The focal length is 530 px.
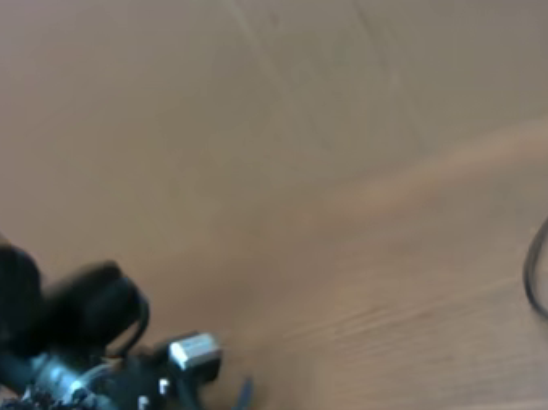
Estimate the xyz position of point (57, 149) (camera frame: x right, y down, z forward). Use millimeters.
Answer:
(-334, -86, 863)

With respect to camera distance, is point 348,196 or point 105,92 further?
point 105,92

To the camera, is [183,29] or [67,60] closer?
[183,29]

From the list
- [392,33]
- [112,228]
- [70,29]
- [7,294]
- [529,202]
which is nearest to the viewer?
[7,294]

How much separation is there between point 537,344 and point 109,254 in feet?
2.602

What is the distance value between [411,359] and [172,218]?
542 mm

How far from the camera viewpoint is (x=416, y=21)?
0.580m

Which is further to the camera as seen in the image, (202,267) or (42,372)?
(202,267)

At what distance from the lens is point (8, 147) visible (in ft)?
2.922

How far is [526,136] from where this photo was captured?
58.1 cm

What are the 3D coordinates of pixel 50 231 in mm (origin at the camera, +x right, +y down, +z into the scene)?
(-403, 50, 1002)

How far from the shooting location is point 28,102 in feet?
2.689

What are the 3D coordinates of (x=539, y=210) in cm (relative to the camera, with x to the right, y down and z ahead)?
(25.6, 0.5, 48.1)

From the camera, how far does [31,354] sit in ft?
1.379

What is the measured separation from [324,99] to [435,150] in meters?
0.158

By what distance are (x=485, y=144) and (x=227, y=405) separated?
418mm

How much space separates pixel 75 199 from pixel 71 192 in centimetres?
1.3

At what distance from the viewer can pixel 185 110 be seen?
74.9cm

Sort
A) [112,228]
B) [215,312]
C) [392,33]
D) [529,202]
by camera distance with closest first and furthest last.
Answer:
[529,202] < [392,33] < [215,312] < [112,228]

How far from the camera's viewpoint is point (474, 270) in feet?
1.549

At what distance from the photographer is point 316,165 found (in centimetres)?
73.7

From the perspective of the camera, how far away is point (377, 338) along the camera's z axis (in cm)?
47.8

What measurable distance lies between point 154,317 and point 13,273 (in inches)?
14.09
